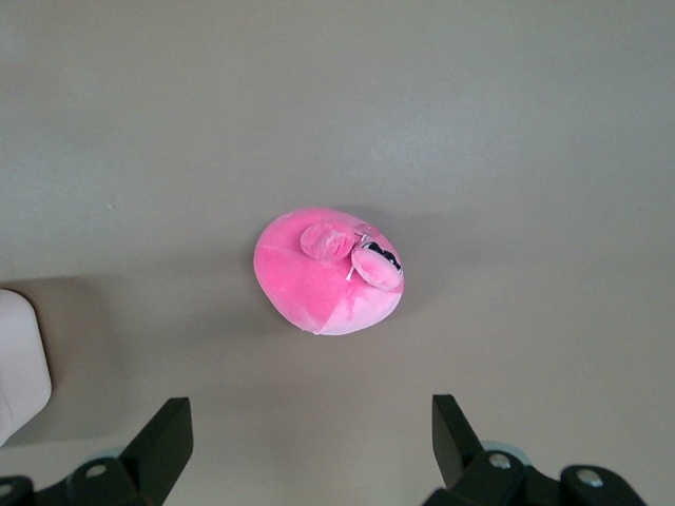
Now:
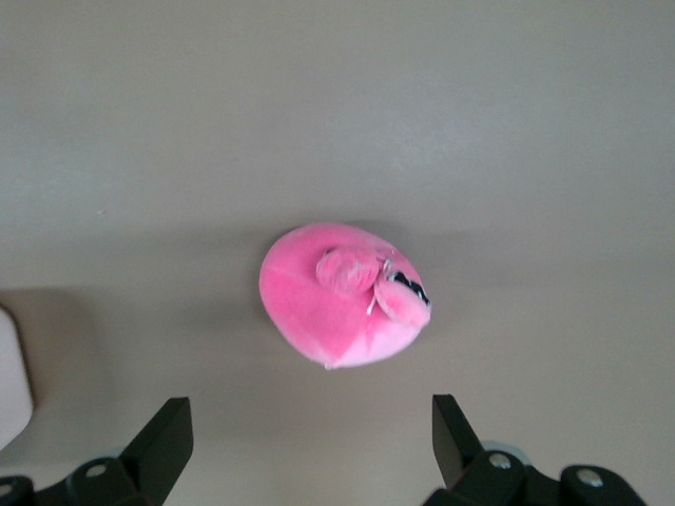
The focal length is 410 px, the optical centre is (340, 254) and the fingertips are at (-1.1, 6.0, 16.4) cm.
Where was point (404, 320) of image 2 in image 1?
[378, 282]
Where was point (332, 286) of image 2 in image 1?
[314, 253]
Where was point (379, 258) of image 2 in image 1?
[357, 233]
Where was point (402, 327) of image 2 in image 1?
[380, 293]
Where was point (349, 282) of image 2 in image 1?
[328, 248]
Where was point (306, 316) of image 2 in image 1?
[294, 286]
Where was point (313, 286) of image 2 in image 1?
[299, 258]
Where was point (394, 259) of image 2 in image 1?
[371, 234]
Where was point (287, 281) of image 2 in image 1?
[277, 256]
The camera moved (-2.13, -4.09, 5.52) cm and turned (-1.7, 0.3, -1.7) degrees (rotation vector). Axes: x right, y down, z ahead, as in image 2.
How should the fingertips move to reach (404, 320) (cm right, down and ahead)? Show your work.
Match in image 1: (378, 282)
Lens distortion: small
With the camera's turn undone = (378, 282) rotated by (1.7, -0.3, 1.7) degrees = (375, 271)
Disparity in y = 271 - 320 = -49 px
Pixels from centre = 271 - 254 = 17 px
Depth = (focal length · move down - pixels from centre · move ahead) / disparity = (410 · (-4.09) - 17 · 5.52) / (-49) = (-1676.9 - 93.84) / (-49) = -1770.74 / (-49) = 36.1 cm
Right of the camera = (x - centre x) · depth / focal length = (404 - 340) · 36.1 / 410 = 5.6 cm
Down from the camera = (y - centre y) · depth / focal length = (320 - 254) · 36.1 / 410 = 5.8 cm
Offset = (right, down, depth) - fingertips = (5.6, 5.8, 36.1) - (-1.1, 6.0, 16.4) = (6.7, -0.2, 19.7) cm
If I closed now, would that point be between the fingertips? no
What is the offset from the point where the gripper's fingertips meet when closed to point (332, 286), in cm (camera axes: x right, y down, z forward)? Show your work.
Match in image 1: (314, 253)
Lens distortion: small
With the camera's turn undone = (314, 253) rotated by (1.7, -0.3, 1.7) degrees = (312, 240)
Disparity in y = 240 - 286 = -46 px
Pixels from centre = 240 - 254 = -14 px
Depth = (focal length · move down - pixels from centre · move ahead) / disparity = (410 · (-4.09) - (-14) · 5.52) / (-46) = (-1676.9 - (-77.28)) / (-46) = -1599.62 / (-46) = 34.8 cm
Right of the camera = (x - centre x) · depth / focal length = (332 - 340) · 34.8 / 410 = -0.7 cm
Down from the camera = (y - centre y) · depth / focal length = (286 - 254) · 34.8 / 410 = 2.7 cm
Offset = (right, down, depth) - fingertips = (-0.7, 2.7, 34.8) - (-1.1, 6.0, 16.4) = (0.4, -3.3, 18.4) cm
If I closed now, would that point be between the fingertips? no
